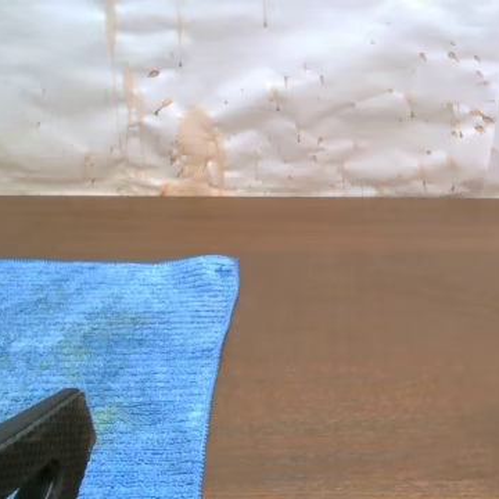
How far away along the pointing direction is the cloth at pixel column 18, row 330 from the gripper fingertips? 215 mm
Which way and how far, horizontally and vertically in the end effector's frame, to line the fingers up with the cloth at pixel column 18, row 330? Left 244 mm; down 150 mm
